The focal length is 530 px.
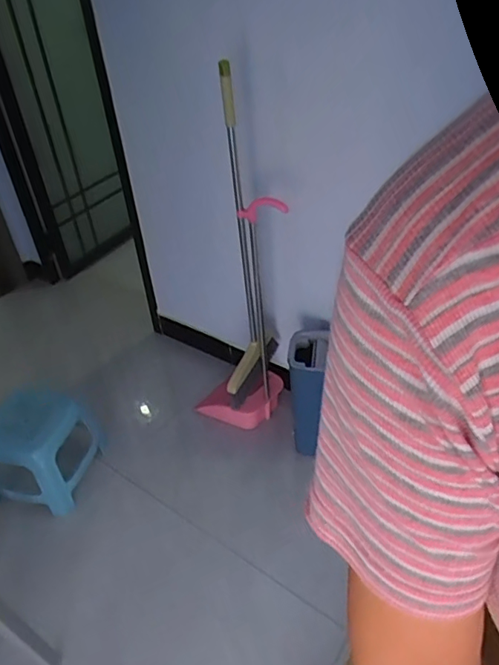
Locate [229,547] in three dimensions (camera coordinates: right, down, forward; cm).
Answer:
(-5.3, 57.9, 143.3)

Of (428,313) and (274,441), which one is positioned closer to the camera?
(428,313)

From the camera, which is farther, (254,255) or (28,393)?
(28,393)

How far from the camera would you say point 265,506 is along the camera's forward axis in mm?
1516

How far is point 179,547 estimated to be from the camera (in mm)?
1449

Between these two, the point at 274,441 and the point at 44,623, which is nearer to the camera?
the point at 44,623

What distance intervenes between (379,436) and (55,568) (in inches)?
54.59

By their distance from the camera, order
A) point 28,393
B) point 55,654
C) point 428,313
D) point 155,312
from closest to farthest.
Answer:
point 428,313, point 55,654, point 28,393, point 155,312

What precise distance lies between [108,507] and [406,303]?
4.972ft

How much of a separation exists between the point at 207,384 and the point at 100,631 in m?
0.83

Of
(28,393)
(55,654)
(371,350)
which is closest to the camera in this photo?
(371,350)

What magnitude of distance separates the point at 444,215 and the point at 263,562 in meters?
1.35

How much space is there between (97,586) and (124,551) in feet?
0.37

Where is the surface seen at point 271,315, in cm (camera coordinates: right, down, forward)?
(6.4, -5.1, 156.3)

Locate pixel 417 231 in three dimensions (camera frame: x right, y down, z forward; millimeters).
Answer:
(64, -39, 204)

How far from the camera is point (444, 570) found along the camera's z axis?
0.838ft

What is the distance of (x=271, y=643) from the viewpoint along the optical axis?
1.24 m

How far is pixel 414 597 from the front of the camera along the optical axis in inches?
10.52

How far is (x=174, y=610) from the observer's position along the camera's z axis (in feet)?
4.30

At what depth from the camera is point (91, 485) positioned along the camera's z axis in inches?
62.43

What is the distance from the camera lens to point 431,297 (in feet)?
0.65

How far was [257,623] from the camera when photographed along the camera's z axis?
1276 millimetres

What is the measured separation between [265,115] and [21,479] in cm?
117.0
